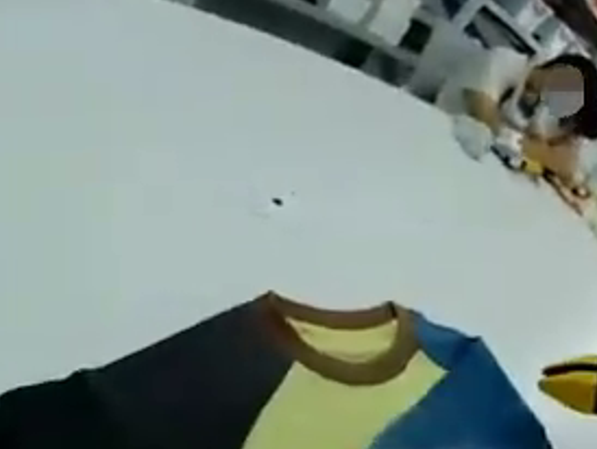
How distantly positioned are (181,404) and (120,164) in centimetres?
20.7

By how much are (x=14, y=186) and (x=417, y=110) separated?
3.150 feet

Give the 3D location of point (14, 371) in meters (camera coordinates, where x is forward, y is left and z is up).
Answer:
(0.185, 0.140, -0.066)

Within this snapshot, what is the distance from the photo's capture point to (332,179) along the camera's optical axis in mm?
514

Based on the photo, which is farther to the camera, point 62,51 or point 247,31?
point 247,31

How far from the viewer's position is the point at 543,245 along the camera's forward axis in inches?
30.54

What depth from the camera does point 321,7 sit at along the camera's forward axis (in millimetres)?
2183

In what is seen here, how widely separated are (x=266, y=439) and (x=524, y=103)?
5.094 feet

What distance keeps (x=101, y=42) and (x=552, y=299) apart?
0.703 m

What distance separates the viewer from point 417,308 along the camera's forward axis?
0.397m

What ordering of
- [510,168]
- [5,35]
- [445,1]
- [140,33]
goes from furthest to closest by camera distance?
[445,1], [510,168], [140,33], [5,35]

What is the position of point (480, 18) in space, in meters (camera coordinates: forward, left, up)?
(2.959, -1.266, 1.541)

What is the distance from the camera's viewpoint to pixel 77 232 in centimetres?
27.4

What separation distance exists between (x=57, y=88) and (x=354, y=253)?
12.82 inches

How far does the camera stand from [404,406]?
0.952 ft

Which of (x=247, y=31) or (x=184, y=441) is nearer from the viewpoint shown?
(x=184, y=441)

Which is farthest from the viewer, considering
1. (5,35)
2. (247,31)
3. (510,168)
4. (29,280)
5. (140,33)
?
(510,168)

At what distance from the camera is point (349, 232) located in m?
0.442

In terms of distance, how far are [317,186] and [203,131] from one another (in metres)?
0.131

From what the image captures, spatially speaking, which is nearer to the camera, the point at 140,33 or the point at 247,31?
the point at 140,33

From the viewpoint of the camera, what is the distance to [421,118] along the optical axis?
1.013 meters

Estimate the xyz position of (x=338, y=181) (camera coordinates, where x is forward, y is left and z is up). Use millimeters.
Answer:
(521, -45, 48)

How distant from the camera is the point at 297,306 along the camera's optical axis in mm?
317
